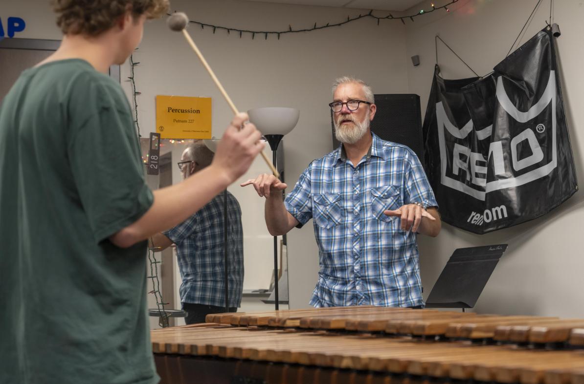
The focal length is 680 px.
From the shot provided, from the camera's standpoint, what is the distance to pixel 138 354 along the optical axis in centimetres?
121

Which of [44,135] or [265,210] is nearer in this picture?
[44,135]

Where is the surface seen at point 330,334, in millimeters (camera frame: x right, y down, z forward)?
(105, 392, 1856)

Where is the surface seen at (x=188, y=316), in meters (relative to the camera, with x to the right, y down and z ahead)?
(-0.63, 0.76, 4.11)

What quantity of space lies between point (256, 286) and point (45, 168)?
3.31 metres

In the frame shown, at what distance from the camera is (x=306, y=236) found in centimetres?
478

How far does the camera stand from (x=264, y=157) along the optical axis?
4.96ft

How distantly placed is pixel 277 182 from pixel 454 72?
2452 millimetres

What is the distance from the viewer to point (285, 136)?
15.7 ft

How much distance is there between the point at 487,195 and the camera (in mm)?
4016

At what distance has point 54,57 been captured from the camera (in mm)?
1241

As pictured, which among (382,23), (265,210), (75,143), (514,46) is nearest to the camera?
(75,143)

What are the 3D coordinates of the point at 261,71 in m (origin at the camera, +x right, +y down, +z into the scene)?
(-0.22, -0.85, 4.77)

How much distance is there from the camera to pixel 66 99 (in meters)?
1.13

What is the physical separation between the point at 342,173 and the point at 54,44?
2.23m

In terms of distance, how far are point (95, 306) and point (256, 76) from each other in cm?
375

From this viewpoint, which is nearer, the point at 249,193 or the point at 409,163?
the point at 409,163

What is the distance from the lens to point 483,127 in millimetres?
4109

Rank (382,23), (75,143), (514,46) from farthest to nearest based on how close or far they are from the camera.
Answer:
(382,23) > (514,46) > (75,143)

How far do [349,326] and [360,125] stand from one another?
1515mm

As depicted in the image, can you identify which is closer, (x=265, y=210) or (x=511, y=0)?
(x=265, y=210)

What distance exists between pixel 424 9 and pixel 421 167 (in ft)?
7.25

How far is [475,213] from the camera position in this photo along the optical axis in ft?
13.7
